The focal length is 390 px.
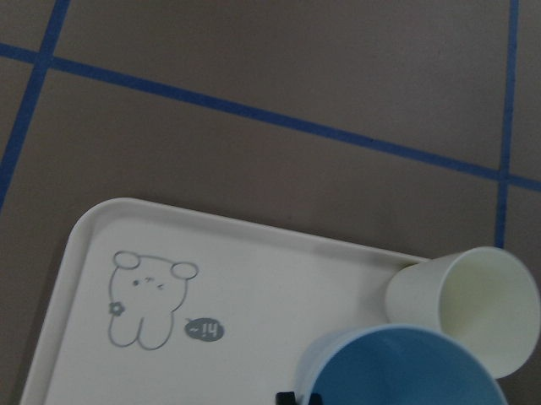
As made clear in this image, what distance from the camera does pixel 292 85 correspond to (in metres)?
0.332

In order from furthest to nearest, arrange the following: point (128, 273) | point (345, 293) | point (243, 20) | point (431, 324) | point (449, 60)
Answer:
point (449, 60) > point (243, 20) > point (345, 293) > point (128, 273) > point (431, 324)

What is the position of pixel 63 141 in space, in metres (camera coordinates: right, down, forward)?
(-0.151, -0.046, 0.286)

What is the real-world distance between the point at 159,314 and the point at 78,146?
136mm

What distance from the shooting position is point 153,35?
313 mm

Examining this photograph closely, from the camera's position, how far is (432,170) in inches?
13.69

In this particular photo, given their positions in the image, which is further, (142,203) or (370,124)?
(370,124)

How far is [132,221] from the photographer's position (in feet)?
0.928

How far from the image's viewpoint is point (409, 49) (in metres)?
0.364

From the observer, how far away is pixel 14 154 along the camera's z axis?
27.7 centimetres

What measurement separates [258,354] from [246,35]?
0.256 metres

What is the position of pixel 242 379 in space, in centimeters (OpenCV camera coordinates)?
(-2.1, 12.6, 28.2)

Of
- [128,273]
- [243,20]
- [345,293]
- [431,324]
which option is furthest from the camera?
[243,20]

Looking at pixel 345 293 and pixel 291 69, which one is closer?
pixel 345 293

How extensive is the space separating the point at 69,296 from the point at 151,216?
2.98 inches

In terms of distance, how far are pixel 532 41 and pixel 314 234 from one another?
1.023 feet

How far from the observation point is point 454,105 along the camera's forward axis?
14.34 inches

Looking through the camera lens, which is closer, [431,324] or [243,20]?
[431,324]

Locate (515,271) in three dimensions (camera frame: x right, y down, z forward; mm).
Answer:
(158, 43, 253)

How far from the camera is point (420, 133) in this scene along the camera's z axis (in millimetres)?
351

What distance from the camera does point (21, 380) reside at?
0.255m

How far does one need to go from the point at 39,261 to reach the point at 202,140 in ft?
0.470

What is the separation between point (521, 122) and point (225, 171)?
0.954 feet
